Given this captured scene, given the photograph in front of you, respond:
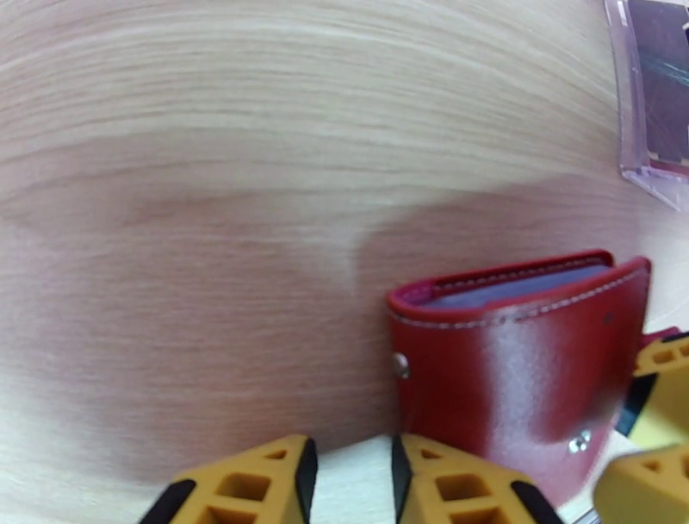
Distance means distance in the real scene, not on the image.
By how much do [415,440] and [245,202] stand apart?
70mm

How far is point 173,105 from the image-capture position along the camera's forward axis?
0.064m

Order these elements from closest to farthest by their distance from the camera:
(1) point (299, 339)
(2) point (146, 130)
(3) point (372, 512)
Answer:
(2) point (146, 130) → (1) point (299, 339) → (3) point (372, 512)

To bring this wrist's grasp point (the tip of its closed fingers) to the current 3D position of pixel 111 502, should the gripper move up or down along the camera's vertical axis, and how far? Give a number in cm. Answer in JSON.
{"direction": "down", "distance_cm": 2.6}

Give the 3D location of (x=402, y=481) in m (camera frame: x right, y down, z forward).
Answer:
(0.014, 0.052, 0.076)

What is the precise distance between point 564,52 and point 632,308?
0.298ft

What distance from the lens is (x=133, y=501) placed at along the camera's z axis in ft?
0.255

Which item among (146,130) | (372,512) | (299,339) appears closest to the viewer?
(146,130)

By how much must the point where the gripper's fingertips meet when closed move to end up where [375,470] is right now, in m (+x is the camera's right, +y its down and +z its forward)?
(0.007, 0.016, 0.011)

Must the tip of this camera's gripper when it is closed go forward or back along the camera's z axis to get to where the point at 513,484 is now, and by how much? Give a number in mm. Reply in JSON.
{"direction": "back", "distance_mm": 31}

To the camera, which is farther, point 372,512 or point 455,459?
point 372,512

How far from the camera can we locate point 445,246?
3.57 inches

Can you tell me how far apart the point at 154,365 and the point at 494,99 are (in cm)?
11.2

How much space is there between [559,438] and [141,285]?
0.365 feet

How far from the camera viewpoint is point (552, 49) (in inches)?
3.55

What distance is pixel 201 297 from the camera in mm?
74

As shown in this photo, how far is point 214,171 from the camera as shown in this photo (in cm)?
7.0

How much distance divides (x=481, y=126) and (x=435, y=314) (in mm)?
53

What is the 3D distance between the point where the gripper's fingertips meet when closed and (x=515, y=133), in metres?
0.099

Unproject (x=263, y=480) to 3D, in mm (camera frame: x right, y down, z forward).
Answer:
(-18, 47, 68)

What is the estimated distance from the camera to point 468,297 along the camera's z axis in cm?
8.5

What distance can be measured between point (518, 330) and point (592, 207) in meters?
0.078

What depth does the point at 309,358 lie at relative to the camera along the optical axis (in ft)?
0.281

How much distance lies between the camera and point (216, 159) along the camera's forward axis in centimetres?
7.0

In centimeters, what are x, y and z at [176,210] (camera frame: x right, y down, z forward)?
(-3.6, -1.2, 6.9)

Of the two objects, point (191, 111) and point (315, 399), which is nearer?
point (191, 111)
